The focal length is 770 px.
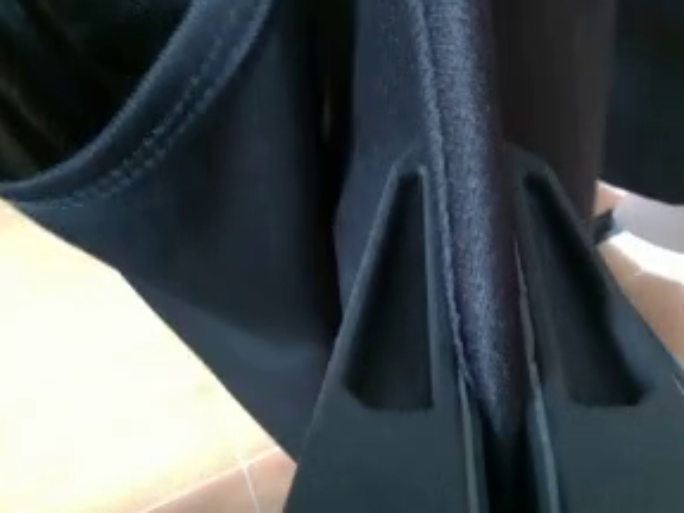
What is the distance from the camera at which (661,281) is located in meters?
1.274

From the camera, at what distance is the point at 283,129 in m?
0.143

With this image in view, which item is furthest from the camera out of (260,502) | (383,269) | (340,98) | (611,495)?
(260,502)

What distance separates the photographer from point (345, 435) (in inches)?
3.32

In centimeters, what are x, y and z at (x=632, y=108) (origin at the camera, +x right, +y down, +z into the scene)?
(22.2, -11.4, 56.0)

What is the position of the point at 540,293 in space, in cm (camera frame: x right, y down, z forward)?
(2.5, 0.5, 9.6)

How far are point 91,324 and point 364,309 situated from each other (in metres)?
1.385

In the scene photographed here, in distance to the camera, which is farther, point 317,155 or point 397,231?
point 317,155

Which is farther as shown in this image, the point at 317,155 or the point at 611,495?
the point at 317,155

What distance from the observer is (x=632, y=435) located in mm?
82

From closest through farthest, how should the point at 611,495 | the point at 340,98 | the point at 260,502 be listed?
the point at 611,495, the point at 340,98, the point at 260,502

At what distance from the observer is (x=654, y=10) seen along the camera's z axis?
46.1cm

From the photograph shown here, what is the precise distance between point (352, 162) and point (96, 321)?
1341 millimetres

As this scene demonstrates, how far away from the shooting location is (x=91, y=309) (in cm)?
142.5

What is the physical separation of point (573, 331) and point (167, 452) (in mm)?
1219

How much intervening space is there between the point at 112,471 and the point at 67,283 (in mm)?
393

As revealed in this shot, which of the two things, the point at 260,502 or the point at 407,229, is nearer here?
the point at 407,229

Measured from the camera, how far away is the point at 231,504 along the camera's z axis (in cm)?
117.5

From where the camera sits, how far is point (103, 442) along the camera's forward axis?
127.4 centimetres

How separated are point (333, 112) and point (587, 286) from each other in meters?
0.063

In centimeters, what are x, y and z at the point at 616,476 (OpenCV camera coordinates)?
(2.8, 2.3, 7.8)

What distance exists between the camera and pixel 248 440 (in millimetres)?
1222

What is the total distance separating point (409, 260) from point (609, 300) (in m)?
0.027
